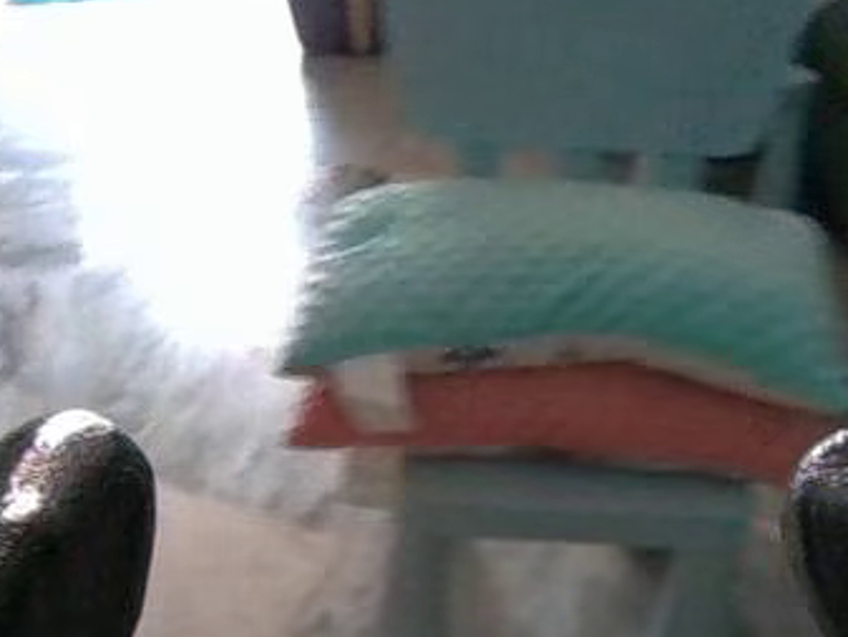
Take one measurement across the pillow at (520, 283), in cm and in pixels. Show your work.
Actual size ≈ 41.5 cm
Edge pixels: (314, 269), (834, 306)
Size in the image = √((834 − 314)² + (306 − 269)²) = 521 px
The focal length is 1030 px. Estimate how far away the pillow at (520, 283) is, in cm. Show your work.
Distance from the camera = focal length × actual size / size in the image = 1030 × 41.5 / 521 = 82.0 cm
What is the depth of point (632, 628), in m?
1.09
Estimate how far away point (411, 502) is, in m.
0.85
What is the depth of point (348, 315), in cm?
79.6
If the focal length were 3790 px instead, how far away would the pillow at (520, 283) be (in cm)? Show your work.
Distance from the camera = focal length × actual size / size in the image = 3790 × 41.5 / 521 = 301.9 cm
